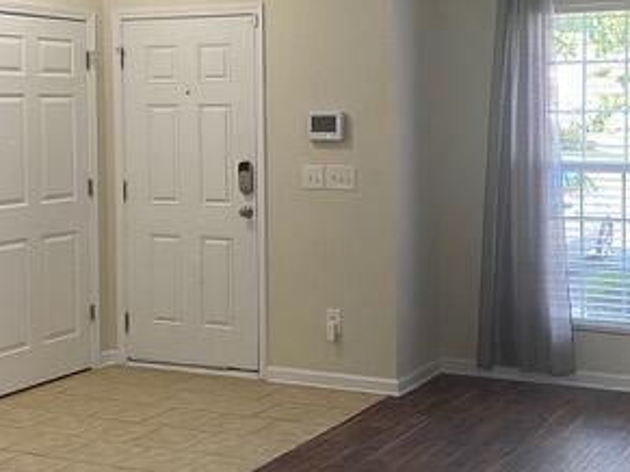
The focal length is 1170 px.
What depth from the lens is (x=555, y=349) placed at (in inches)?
236

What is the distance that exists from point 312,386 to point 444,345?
792 mm

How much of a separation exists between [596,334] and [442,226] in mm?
1015

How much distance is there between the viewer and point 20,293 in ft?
20.2

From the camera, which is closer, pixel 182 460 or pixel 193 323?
pixel 182 460

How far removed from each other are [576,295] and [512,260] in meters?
0.38

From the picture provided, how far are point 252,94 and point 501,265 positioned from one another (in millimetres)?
1602

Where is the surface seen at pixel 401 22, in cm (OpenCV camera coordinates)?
(44, -109, 592)

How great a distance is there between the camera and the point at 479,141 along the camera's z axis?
625 cm

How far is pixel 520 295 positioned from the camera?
6.06m

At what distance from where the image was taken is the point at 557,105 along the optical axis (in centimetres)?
593

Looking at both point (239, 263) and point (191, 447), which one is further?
point (239, 263)

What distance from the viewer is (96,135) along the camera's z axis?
6625 millimetres

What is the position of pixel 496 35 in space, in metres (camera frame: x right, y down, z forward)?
(0.94, -1.04, 5.99)

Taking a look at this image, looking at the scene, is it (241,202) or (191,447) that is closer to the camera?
(191,447)

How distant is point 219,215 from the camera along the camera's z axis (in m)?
6.44

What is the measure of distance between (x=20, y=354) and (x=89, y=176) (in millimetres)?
1054

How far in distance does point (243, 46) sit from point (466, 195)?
1443 mm

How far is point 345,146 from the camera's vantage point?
6038mm

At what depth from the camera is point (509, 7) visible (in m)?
5.92

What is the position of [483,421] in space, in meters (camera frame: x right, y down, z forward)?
(0.79, 0.86, 5.48)
